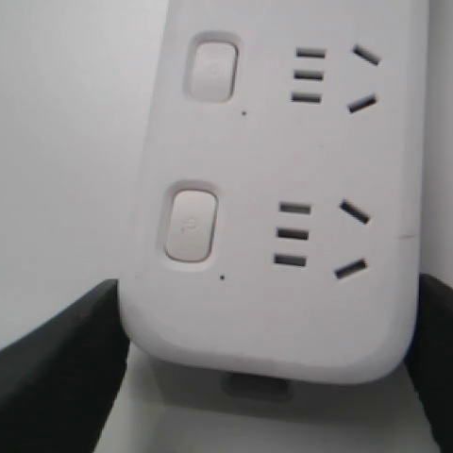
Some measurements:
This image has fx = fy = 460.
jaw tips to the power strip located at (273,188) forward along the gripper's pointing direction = 0.006 m.
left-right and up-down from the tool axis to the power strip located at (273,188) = 0.001 m right; 0.036 m up.
